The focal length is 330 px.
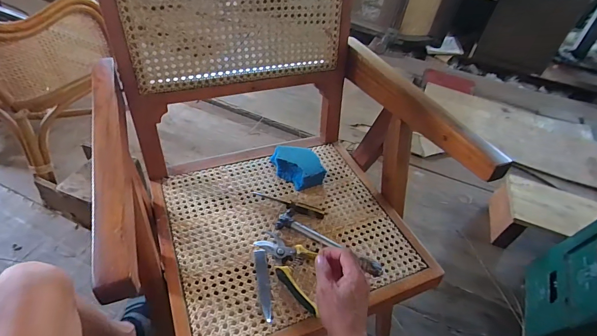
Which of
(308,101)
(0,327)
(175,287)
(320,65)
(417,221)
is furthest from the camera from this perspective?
(308,101)

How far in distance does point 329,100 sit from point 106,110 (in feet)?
1.701

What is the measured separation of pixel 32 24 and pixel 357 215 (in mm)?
1017

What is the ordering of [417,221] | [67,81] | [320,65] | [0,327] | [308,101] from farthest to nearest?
[308,101]
[417,221]
[67,81]
[320,65]
[0,327]

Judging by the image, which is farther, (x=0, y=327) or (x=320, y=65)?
(x=320, y=65)

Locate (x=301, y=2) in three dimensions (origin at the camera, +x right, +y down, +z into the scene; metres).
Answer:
(0.007, -0.350, 0.705)

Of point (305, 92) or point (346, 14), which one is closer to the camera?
point (346, 14)

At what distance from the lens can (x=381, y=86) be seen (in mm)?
749

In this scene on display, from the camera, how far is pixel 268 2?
0.674 m

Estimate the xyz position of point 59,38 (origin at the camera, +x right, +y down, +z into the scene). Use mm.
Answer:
(-763, -411, 1064)

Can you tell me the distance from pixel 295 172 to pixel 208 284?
0.318m

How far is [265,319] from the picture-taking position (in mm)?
568

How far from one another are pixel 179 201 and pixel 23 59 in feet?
2.431

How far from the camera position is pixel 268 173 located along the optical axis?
0.829m

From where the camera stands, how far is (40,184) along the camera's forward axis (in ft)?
3.782

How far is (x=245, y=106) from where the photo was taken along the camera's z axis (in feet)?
5.666

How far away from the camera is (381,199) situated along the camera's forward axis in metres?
0.792

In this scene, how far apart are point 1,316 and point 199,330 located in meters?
0.270

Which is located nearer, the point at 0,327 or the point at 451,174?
the point at 0,327

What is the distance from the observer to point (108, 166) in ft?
1.451

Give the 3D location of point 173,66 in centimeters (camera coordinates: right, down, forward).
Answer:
(-24.9, -20.1, 66.4)

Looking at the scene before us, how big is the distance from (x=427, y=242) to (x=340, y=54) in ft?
3.050

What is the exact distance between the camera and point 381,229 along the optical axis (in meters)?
0.727
